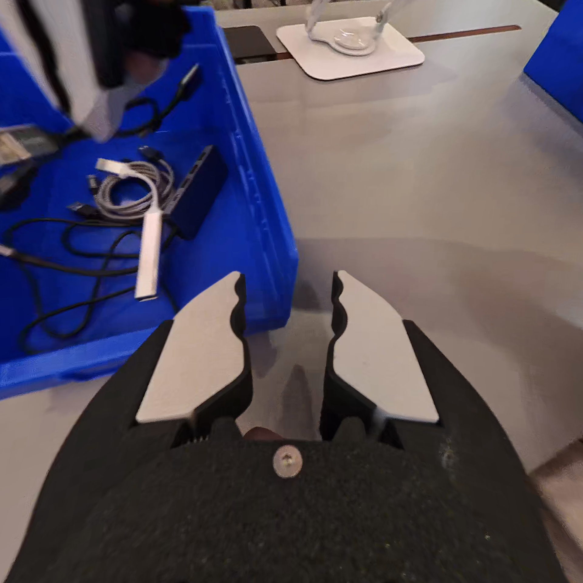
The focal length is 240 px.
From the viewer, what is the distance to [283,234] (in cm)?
13.2

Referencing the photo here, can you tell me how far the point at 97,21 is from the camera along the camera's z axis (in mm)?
96

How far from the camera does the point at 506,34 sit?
49.1 cm

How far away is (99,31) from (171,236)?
0.139 metres

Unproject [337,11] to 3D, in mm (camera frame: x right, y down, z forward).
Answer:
(90, -543, 475)

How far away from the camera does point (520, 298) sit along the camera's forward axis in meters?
0.244

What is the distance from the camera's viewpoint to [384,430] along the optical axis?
63 mm

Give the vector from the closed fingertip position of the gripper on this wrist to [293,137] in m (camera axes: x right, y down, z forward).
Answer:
(0.003, -0.191, 0.175)

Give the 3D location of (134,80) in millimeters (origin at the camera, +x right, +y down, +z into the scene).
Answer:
(-88, -118, 137)

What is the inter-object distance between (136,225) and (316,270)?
0.181m

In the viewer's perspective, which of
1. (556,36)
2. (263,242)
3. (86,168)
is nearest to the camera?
(263,242)

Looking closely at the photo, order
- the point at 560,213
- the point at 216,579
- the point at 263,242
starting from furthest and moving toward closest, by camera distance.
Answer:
1. the point at 560,213
2. the point at 263,242
3. the point at 216,579

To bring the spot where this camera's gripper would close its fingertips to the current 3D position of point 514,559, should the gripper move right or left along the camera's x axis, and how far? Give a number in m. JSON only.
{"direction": "right", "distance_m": 0.038}

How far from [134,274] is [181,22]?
17.8 cm

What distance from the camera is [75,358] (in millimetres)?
146

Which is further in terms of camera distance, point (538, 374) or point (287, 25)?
point (287, 25)

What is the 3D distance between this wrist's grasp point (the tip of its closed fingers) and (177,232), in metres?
0.141

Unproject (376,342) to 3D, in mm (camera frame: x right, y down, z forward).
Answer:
(28, 17, 82)

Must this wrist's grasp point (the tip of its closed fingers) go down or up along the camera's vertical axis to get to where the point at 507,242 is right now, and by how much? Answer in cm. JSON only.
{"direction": "up", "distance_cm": 4.5}

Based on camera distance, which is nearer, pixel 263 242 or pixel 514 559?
pixel 514 559

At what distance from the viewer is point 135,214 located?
237mm

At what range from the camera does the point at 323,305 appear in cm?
22.6

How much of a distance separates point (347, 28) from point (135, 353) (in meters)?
0.616

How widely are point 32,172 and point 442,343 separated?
335mm

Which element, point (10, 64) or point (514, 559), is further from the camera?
point (10, 64)

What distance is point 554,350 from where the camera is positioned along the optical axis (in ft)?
0.734
